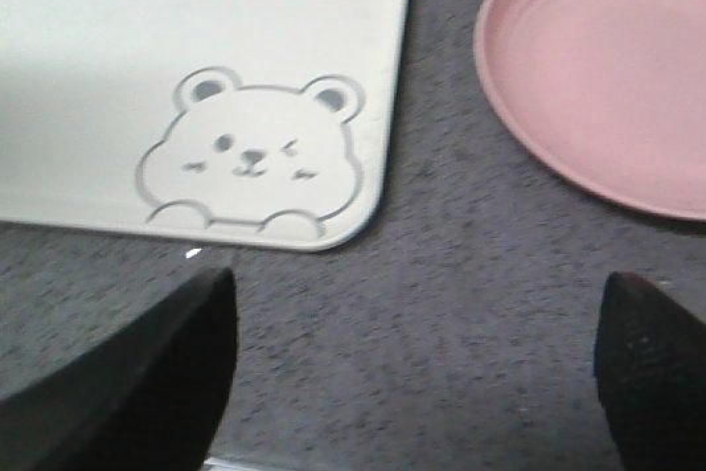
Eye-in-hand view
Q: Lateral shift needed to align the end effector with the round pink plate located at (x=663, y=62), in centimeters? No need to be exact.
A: 13 cm to the right
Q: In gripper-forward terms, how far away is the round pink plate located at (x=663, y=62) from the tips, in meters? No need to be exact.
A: approx. 0.25 m
